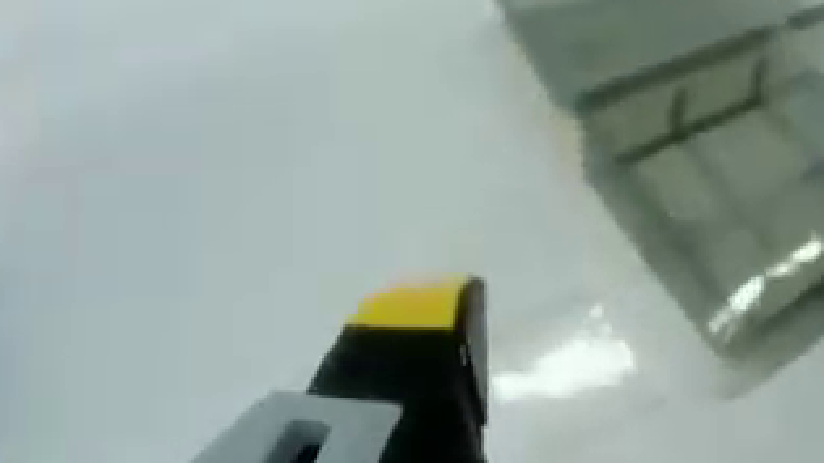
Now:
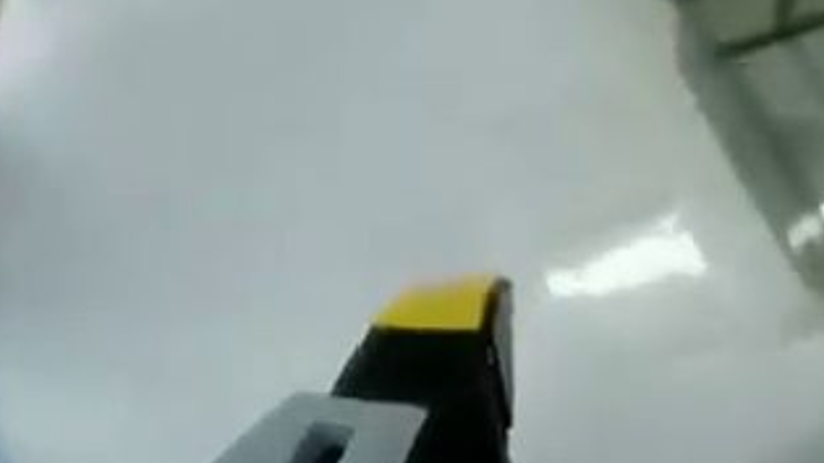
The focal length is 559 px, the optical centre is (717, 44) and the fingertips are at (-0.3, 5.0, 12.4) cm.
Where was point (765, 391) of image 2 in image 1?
[693, 457]
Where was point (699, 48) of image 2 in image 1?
[603, 159]
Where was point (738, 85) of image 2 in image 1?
[639, 190]
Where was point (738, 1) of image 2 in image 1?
[635, 112]
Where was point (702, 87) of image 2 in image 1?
[607, 194]
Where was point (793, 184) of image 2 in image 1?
[699, 275]
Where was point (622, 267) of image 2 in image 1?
[543, 360]
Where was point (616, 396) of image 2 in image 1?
out of view
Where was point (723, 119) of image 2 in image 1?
[628, 222]
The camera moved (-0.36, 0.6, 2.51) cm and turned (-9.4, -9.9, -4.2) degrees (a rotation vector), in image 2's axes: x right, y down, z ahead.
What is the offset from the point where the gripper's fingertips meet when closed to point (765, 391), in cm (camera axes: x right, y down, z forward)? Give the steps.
Same point in image 1: (693, 457)
Lens distortion: too large to triangulate
Estimated depth: about 15.6 cm
Right of the camera: about 1.6 cm
Down from the camera: about 11.3 cm
Offset = (right, down, depth) - fingertips = (1.6, 11.3, 15.6) - (-0.3, 5.0, 12.4) = (1.9, 6.3, 3.2) cm
Would closing now pinch that exact spot? no
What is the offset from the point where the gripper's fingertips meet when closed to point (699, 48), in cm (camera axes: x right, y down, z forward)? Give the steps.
Same point in image 1: (603, 159)
Lens distortion: too large to triangulate
Estimated depth: about 19.1 cm
Right of the camera = (x - centre x) * depth / focal length = (699 - 717) * 19.1 / 559 = -0.6 cm
Down from the camera = (y - centre y) * depth / focal length = (48 - 44) * 19.1 / 559 = 0.1 cm
Offset = (right, down, depth) - fingertips = (-0.6, 0.1, 19.1) - (-0.3, 5.0, 12.4) = (-0.3, -4.9, 6.7) cm
Would closing now pinch that exact spot? no
